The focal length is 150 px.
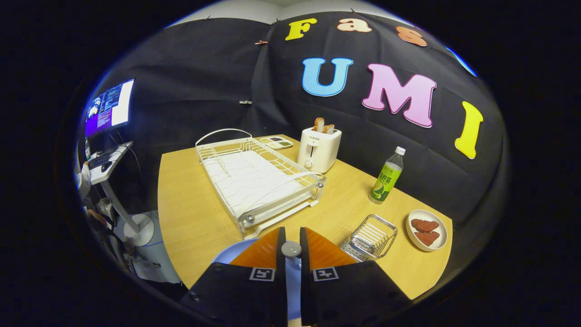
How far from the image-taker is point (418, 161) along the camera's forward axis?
0.490m

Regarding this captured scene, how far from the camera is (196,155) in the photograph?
59.5 centimetres

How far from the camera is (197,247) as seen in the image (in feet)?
0.675

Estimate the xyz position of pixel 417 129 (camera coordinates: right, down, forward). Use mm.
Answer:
(529, -200, 450)

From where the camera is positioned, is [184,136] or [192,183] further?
[184,136]

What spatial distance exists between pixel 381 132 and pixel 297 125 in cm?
49.3

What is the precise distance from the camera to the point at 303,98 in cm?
76.6

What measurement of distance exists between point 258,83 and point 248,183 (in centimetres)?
92.4

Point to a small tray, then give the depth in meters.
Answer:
(277,141), 0.793 meters

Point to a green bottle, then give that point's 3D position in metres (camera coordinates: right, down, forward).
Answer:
(386,175), at (0.265, 0.020, 0.367)

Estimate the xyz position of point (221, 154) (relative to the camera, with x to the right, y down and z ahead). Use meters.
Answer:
(-0.323, -0.079, 0.602)

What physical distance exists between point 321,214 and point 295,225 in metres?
0.080

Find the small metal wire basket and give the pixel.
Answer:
[370,235]

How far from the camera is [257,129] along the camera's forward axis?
105.3 centimetres

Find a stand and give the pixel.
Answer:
[114,199]

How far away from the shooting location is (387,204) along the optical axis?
1.335 ft

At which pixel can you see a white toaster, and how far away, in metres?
[318,149], 0.484 metres

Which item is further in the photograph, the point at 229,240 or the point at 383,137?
the point at 383,137

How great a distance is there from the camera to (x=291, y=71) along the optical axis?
2.427 feet

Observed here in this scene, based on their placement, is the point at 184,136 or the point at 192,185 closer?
the point at 192,185

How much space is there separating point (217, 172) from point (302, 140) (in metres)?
0.324

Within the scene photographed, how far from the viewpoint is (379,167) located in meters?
0.623

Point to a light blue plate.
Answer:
(223,256)
